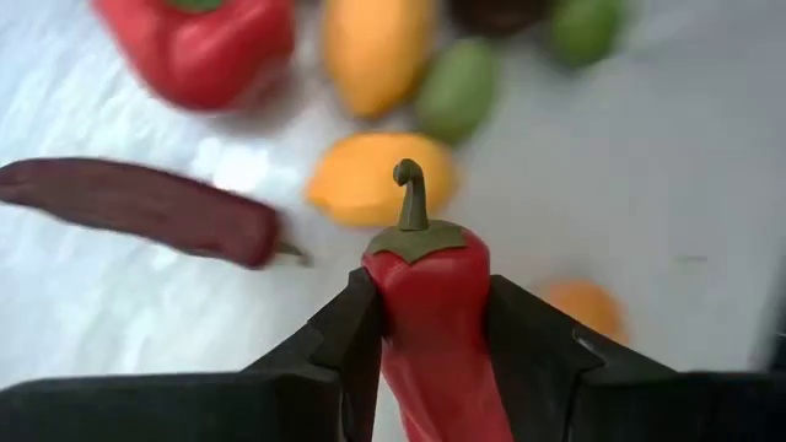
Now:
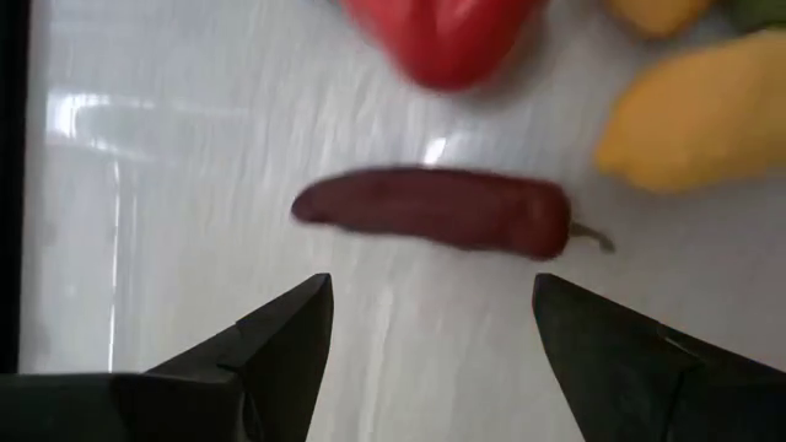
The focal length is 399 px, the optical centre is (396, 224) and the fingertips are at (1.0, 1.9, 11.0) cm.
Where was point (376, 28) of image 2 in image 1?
[121, 40]
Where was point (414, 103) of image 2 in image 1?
[167, 112]
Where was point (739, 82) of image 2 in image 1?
[392, 161]
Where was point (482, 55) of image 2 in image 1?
[214, 88]
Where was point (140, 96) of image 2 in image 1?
out of view
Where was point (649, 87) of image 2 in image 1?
[345, 149]
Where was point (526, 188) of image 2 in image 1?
[245, 205]
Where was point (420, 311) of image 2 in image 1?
[134, 310]
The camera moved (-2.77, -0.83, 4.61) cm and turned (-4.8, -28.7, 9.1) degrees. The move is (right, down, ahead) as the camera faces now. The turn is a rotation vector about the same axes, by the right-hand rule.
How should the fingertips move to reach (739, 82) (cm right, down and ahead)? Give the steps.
Same point in image 1: (392, 161)
Lens distortion: small
Corrected for the turn = (392, 161) rotated by (4.8, 28.7, -9.1) degrees = (595, 99)
Parallax in x = 595 - 739 = -144 px
Pixels from centre = 595 - 396 = 199 px
Depth = (focal length * move right - pixels from centre * move ahead) / parallax = (399 * (-2.77) - 199 * 4.61) / (-144) = (-1105.23 - 917.39) / (-144) = -2022.62 / (-144) = 14.0 cm
Right of the camera ≈ 12.2 cm
Down from the camera ≈ -5.1 cm
From the fingertips = (right, down, depth) - fingertips = (12.2, -5.1, 14.0) - (1.0, 1.9, 11.0) = (11.2, -7.0, 3.0) cm
Between the fingers? no
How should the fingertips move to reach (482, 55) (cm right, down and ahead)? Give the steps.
Same point in image 1: (214, 88)
Lens distortion: small
Corrected for the turn = (214, 88) rotated by (4.8, 28.7, -9.1) degrees = (403, 78)
Parallax in x = 403 - 482 = -79 px
Pixels from centre = 403 - 396 = 7 px
Depth = (focal length * move right - pixels from centre * move ahead) / parallax = (399 * (-2.77) - 7 * 4.61) / (-79) = (-1105.23 - 32.27) / (-79) = -1137.5 / (-79) = 14.4 cm
Right of the camera = (x - centre x) * depth / focal length = (482 - 396) * 14.4 / 399 = 3.1 cm
Down from the camera = (y - centre y) * depth / focal length = (55 - 224) * 14.4 / 399 = -6.1 cm
From the fingertips = (right, down, depth) - fingertips = (3.1, -6.1, 14.4) - (1.0, 1.9, 11.0) = (2.1, -8.0, 3.4) cm
Between the fingers? no
